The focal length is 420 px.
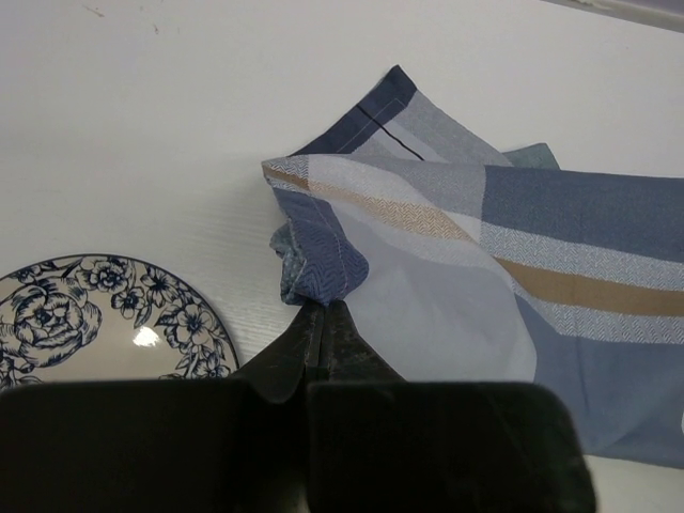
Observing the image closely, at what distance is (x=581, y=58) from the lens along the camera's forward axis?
42.6 cm

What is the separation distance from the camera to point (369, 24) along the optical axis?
0.402 metres

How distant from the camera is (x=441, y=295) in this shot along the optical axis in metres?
0.302

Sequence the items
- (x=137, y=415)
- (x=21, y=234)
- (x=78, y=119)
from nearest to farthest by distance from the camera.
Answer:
(x=137, y=415) < (x=21, y=234) < (x=78, y=119)

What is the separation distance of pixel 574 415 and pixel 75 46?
1.653ft

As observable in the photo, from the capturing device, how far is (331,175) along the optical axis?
1.026 ft

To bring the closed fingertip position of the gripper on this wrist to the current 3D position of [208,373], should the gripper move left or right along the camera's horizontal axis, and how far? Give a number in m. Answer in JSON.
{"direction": "left", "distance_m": 0.092}

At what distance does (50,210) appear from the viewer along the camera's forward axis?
0.323 metres

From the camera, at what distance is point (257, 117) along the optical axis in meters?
0.362

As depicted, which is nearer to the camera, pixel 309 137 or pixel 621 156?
pixel 309 137

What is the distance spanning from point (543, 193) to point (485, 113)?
9.7 centimetres

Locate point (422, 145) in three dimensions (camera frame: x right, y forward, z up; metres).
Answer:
(0.069, 0.372, 0.104)

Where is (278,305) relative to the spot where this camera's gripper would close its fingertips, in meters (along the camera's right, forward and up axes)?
(-0.045, 0.172, -0.016)

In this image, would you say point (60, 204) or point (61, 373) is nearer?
point (61, 373)

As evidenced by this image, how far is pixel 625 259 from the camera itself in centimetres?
34.2

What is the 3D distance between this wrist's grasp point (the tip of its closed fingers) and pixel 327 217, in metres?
0.152

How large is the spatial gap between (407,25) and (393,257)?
254 mm

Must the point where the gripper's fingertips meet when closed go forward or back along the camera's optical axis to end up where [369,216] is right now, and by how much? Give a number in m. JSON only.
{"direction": "forward", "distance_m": 0.161}

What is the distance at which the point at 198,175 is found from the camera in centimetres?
34.3

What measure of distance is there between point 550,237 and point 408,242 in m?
0.125

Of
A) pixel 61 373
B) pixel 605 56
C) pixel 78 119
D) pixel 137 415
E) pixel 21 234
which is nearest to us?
pixel 137 415

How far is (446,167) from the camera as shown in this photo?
354 mm

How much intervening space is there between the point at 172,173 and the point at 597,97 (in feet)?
1.354

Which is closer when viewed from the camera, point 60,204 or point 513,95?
point 60,204

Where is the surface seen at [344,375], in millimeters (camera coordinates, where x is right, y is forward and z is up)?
(0, 81, -22)

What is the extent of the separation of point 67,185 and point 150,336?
0.464ft

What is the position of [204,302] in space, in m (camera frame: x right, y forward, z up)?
(-0.101, 0.299, -0.029)
